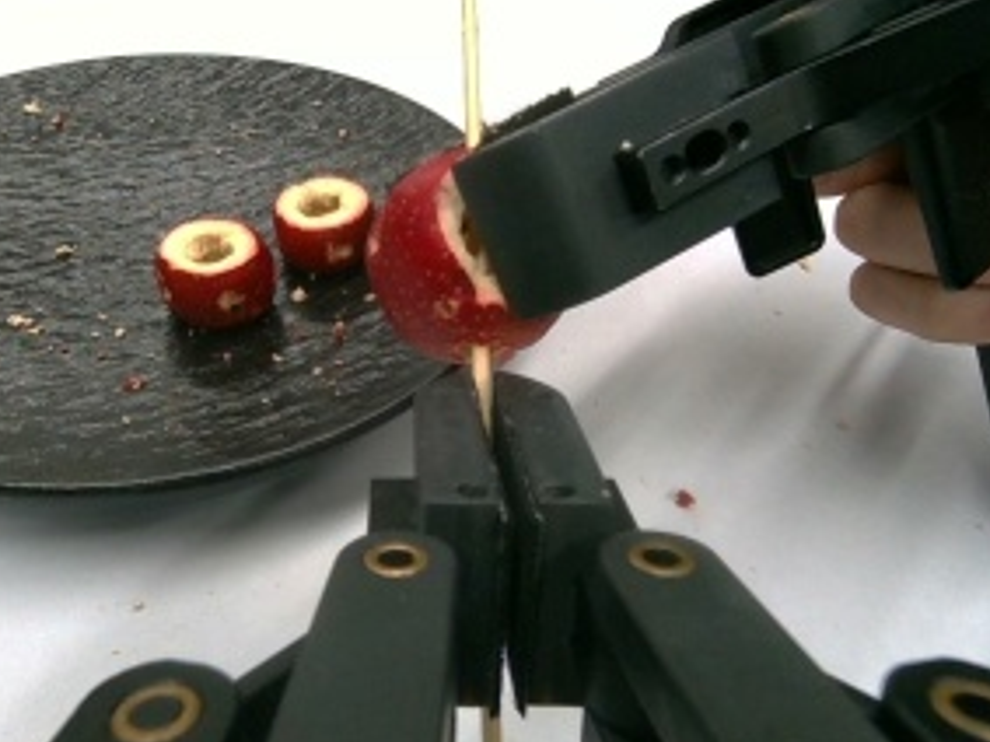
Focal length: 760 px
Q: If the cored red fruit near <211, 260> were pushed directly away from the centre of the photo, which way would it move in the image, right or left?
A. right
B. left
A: B
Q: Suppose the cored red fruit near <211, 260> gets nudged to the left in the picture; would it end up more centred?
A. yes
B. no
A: B
